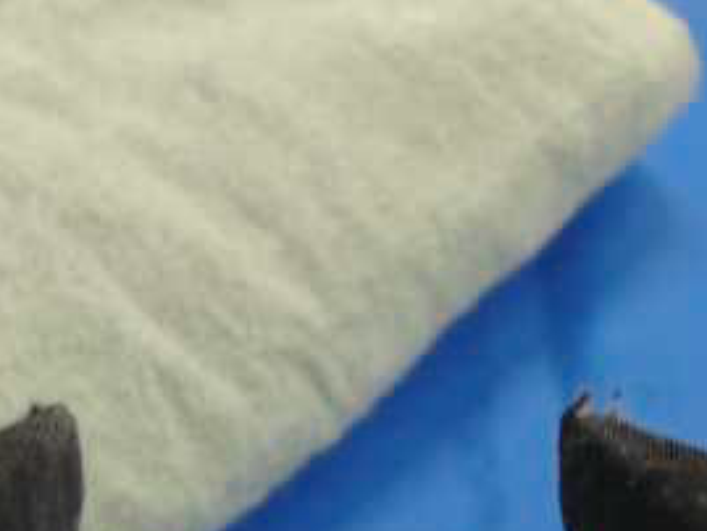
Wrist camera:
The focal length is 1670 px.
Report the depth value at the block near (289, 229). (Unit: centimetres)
not in the image
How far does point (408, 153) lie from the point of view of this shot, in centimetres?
44.9
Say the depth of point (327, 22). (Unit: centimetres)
47.9
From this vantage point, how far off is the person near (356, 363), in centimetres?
person not found
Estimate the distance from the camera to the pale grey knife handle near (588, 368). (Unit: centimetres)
not found
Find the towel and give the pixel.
(101, 159)
